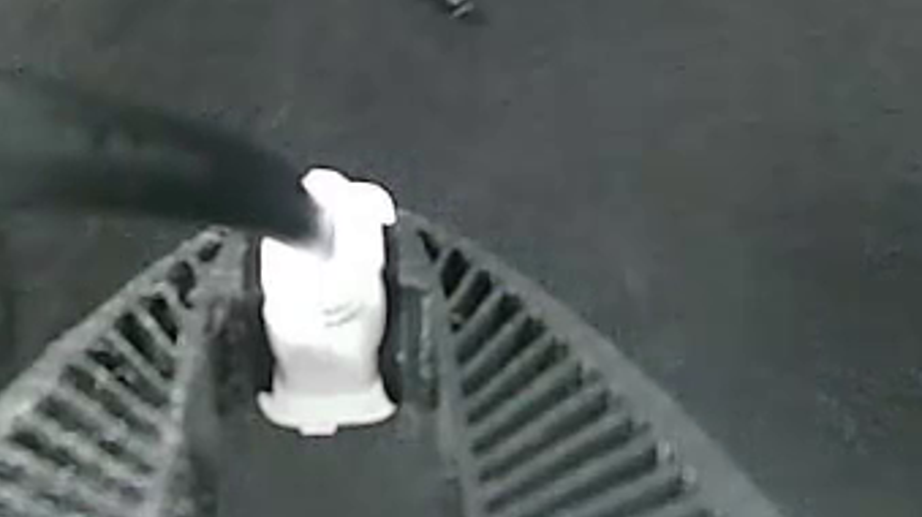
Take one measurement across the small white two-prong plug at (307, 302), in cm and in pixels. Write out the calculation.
True span ≈ 1.3 cm
Edge pixels: (262, 302), (387, 302)
Apparent span = 387 - 262 = 125 px
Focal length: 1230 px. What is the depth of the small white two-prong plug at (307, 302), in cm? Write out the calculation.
Depth = focal length · true span / apparent span = 1230 · 1.3 / 125 = 12.8 cm
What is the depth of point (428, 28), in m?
0.261
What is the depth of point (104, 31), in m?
0.267
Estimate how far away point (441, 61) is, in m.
0.258
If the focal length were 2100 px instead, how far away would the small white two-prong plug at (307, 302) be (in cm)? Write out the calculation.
Depth = focal length · true span / apparent span = 2100 · 1.3 / 125 = 21.8 cm
